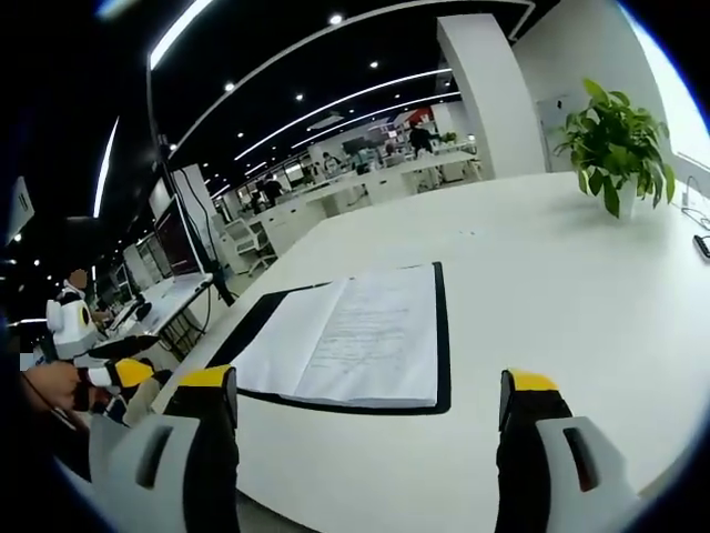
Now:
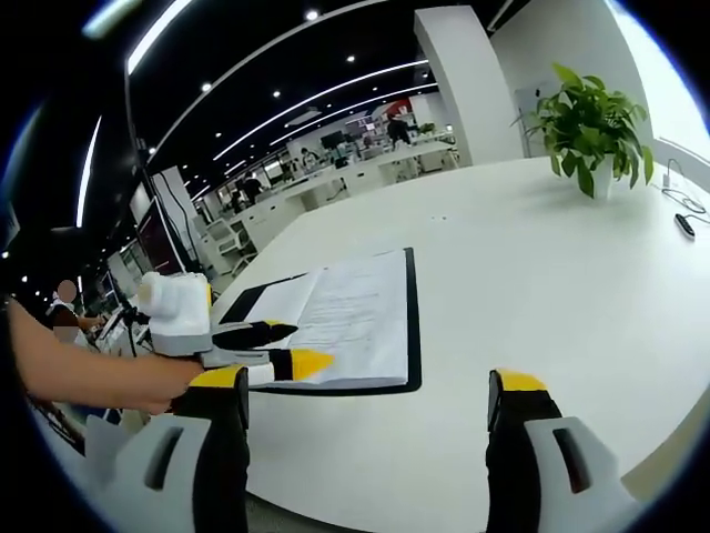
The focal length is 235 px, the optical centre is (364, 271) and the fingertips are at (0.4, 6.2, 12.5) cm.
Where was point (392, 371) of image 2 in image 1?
[422, 392]
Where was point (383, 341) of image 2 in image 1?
[413, 360]
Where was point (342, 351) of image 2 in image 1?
[369, 369]
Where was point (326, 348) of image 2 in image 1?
[352, 364]
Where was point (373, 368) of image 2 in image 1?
[403, 389]
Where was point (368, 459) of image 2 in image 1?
[394, 479]
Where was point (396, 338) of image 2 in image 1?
[426, 357]
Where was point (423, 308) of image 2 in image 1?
[452, 326]
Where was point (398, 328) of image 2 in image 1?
[429, 347]
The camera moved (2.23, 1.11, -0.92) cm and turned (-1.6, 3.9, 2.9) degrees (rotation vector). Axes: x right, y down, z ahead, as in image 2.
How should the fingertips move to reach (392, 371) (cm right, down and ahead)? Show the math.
Same point in image 1: (422, 392)
Lens distortion: too large to triangulate
Estimated depth ~ 24.0 cm
Right of the camera ~ 3.1 cm
Down from the camera ~ 11.0 cm
Offset = (right, down, depth) - fingertips = (3.1, 11.0, 24.0) - (0.4, 6.2, 12.5) = (2.7, 4.8, 11.5) cm
Between the fingers? no
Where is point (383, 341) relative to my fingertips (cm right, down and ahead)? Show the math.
Same point in image 1: (413, 360)
Lens distortion: too large to triangulate
Estimated depth ~ 28.2 cm
Right of the camera ~ 2.4 cm
Down from the camera ~ 8.7 cm
Offset = (right, down, depth) - fingertips = (2.4, 8.7, 28.2) - (0.4, 6.2, 12.5) = (2.0, 2.5, 15.7) cm
Between the fingers? no
